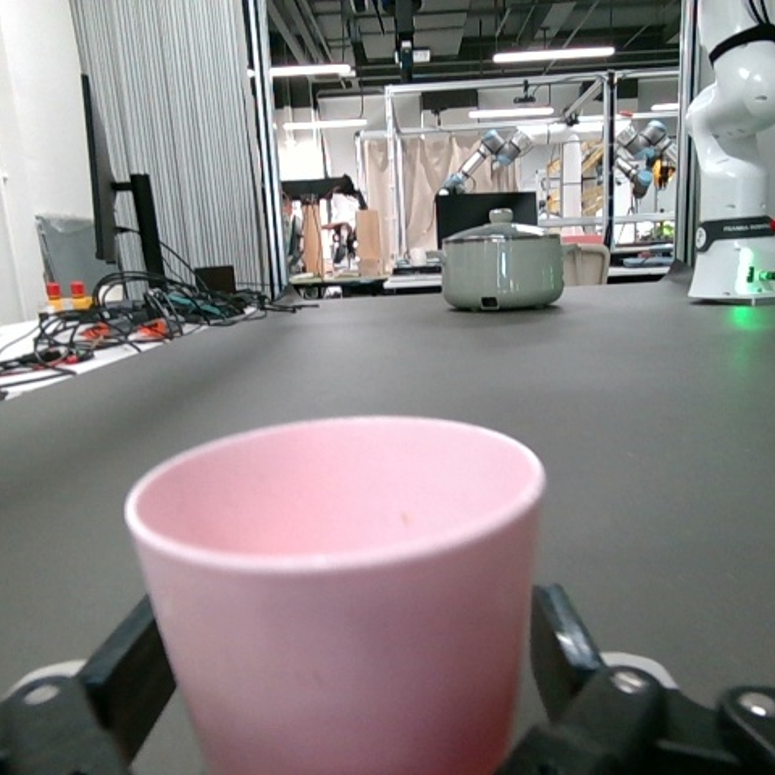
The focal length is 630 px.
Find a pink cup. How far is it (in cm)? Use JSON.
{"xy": [336, 565], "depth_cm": 8.6}
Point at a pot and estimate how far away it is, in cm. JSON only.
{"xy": [504, 265], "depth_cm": 117.7}
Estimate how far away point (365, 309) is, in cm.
146.4
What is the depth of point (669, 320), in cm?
94.5
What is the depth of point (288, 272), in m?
1.864
